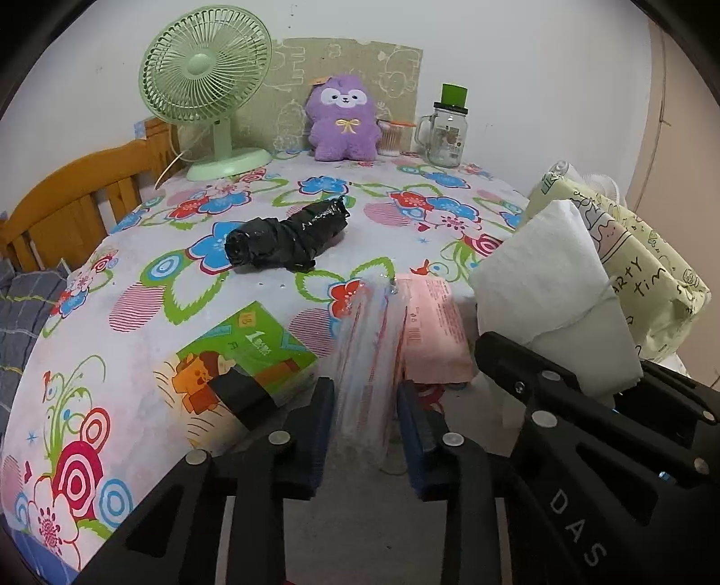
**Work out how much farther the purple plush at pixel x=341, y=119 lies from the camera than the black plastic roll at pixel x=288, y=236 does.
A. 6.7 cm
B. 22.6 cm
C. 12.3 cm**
B

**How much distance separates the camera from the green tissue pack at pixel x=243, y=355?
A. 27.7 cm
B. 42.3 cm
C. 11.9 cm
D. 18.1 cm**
C

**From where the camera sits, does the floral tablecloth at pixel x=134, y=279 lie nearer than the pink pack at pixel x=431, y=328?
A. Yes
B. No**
B

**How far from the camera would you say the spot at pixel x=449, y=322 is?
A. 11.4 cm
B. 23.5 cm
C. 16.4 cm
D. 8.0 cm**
C

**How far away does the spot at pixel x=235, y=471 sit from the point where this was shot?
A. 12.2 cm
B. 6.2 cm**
B

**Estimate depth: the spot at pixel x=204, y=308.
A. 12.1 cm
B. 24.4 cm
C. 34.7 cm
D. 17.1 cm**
D

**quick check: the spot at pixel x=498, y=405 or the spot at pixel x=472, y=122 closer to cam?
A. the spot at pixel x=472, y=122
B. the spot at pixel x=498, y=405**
B

